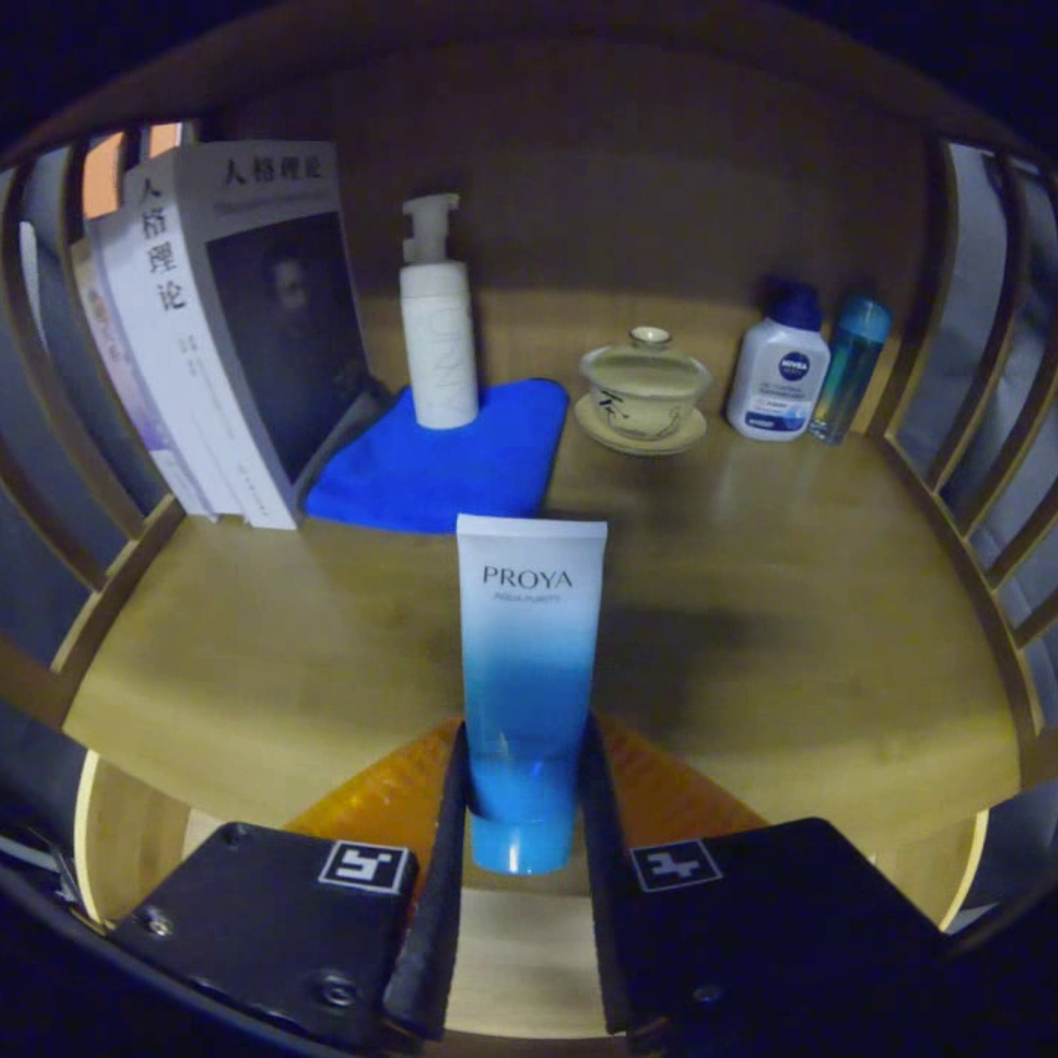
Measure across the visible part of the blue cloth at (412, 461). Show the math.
Actual size ≈ 13.7 cm
Edge pixels: (325, 468), (554, 451)
Size in the image = √((554 - 325)² + (468 - 451)²) = 230 px
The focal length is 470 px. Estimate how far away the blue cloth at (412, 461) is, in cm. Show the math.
Depth = focal length · actual size / size in the image = 470 · 13.7 / 230 = 28.0 cm
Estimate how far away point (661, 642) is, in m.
0.199
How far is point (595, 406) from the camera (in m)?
0.282
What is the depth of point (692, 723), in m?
0.169
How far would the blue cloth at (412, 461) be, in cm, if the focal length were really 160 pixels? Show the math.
Depth = focal length · actual size / size in the image = 160 · 13.7 / 230 = 9.5 cm
